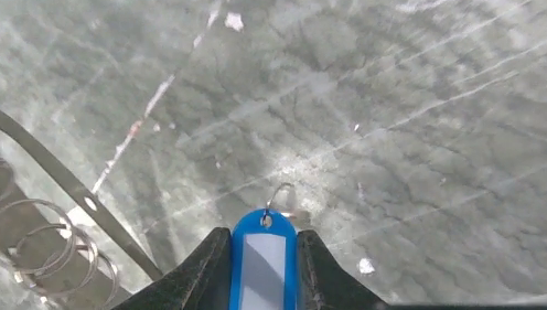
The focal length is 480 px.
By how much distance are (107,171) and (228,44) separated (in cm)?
9.0

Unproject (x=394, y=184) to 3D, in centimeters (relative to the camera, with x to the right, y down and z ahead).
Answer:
(4.5, 1.1, 17.6)

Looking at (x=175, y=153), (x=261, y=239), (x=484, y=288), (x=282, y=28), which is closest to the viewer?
(x=261, y=239)

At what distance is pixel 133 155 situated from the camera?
0.23m

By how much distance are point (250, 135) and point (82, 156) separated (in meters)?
0.10

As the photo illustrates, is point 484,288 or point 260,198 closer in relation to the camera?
point 484,288

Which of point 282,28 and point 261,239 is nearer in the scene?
point 261,239

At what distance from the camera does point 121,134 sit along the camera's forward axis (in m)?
0.23

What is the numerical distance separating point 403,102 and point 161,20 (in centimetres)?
11.2

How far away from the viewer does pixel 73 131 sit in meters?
0.24

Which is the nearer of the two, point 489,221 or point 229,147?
point 489,221

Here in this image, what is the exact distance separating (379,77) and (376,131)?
0.02m

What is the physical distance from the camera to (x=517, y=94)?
156mm

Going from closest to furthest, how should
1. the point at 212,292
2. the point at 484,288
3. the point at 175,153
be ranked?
the point at 212,292 → the point at 484,288 → the point at 175,153

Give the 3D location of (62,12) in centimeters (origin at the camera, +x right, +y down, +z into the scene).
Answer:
(-10.3, -6.9, 23.9)

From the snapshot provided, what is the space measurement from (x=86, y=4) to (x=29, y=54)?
47 mm

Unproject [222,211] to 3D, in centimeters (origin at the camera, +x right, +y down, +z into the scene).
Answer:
(-2.2, 2.5, 21.0)

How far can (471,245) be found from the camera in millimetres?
166

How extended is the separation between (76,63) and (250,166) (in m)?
0.11

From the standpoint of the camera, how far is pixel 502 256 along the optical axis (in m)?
0.16

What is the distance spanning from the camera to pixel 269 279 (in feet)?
0.48

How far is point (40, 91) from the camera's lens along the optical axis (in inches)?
9.88

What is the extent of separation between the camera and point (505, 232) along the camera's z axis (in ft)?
0.53
